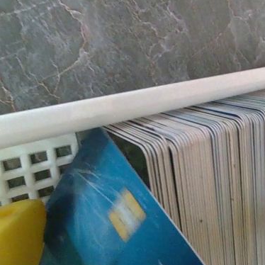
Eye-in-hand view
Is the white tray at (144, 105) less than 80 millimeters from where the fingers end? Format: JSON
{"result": true}
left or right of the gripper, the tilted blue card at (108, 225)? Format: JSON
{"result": "left"}
